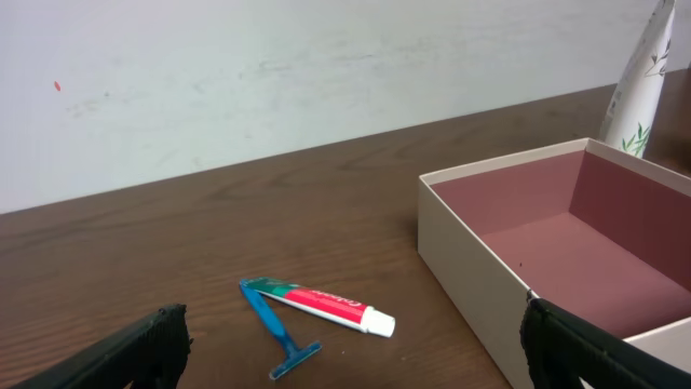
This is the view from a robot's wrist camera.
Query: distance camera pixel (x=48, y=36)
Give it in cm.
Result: Roughly 44.2 cm from the viewpoint.
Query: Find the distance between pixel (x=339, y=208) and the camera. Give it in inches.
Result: Depth: 17.9 in.
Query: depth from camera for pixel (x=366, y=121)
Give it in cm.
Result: Looks like 63.5 cm.
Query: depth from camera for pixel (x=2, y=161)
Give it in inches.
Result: The camera is 19.4 in from pixel (x=2, y=161).
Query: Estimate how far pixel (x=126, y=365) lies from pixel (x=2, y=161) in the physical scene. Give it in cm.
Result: Roughly 62.1 cm.
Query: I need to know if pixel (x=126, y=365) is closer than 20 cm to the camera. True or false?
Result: true
